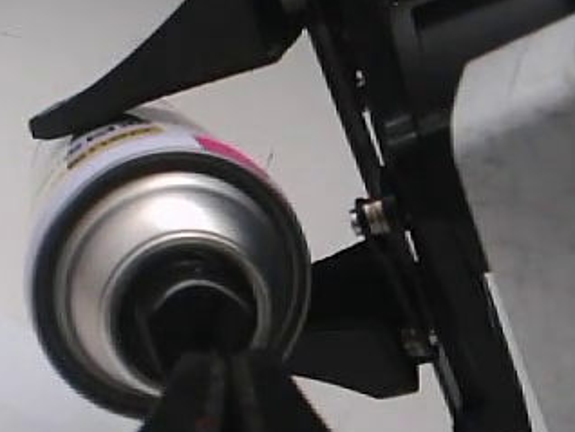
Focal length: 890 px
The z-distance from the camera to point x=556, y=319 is 14.8 centimeters.
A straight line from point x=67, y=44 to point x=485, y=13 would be 41.4 centimeters long.
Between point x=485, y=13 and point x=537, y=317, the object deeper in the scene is point x=485, y=13.
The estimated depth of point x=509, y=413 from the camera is 22.4 centimeters.
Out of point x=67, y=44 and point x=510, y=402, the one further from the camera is point x=67, y=44.
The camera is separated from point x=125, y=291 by 16.0 centimeters.
